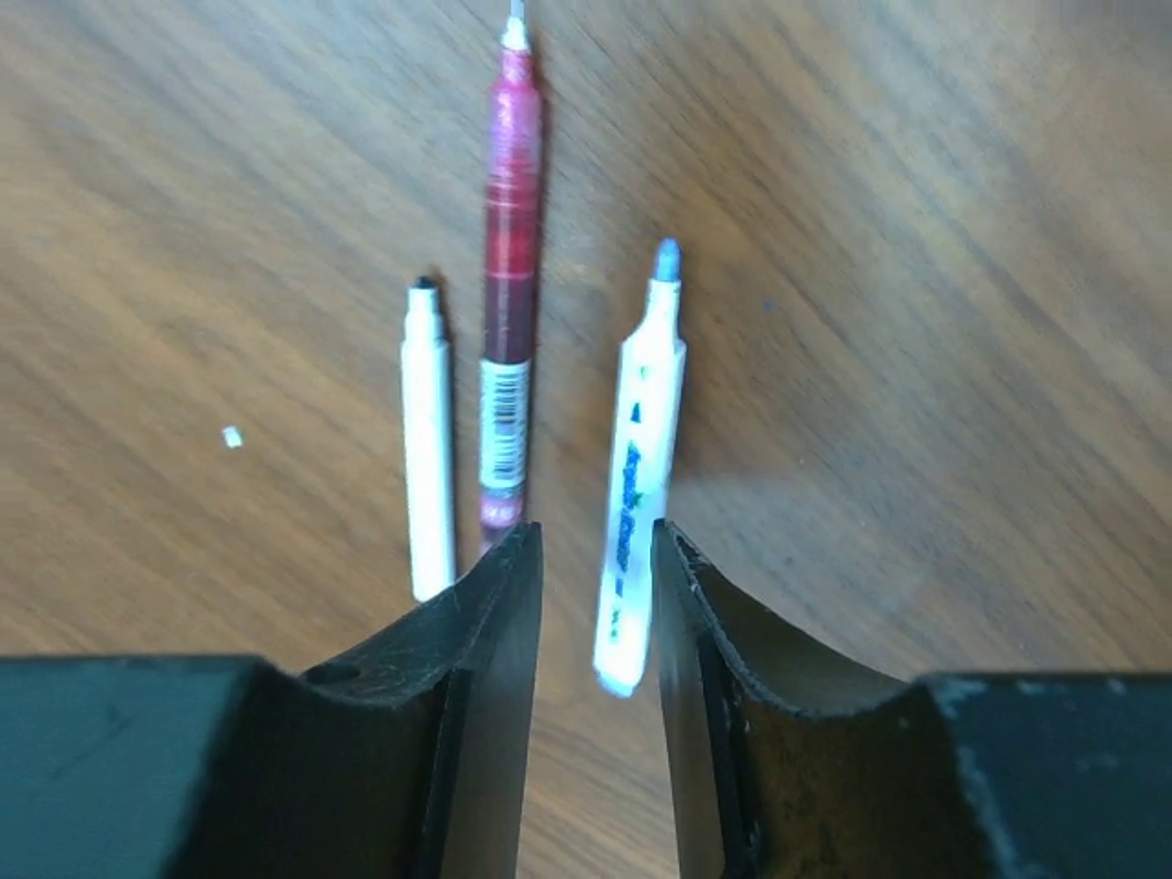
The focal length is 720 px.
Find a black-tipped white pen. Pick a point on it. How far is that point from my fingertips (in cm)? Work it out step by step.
Where the fingertips would meet: pixel (593, 537), depth ≈ 14.9 cm
Black-tipped white pen: pixel (425, 442), depth ≈ 16.1 cm
Forward = object depth - fingertip depth = 16.1 - 14.9 = 1.2 cm
Right of the fingertips ≈ -3.8 cm
Down from the fingertips ≈ -2.0 cm
Total distance = √(forward² + right² + down²) = √(1.2² + (-3.8)² + (-2.0)²) = 4.5 cm
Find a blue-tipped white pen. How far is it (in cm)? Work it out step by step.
Location: (641, 477)
Edges: (610, 464), (670, 471)
Span in the image = √((670 - 610)² + (471 - 464)²) = 60 px
Physical span ≈ 1.3 cm
Distance from the camera = focal length × physical span / span in the image = 720 × 1.3 / 60 = 15.6 cm
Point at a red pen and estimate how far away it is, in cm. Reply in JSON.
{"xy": [508, 275], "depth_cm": 13.9}
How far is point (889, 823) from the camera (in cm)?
3.5
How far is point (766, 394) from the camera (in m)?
0.151
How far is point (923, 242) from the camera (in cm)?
13.3
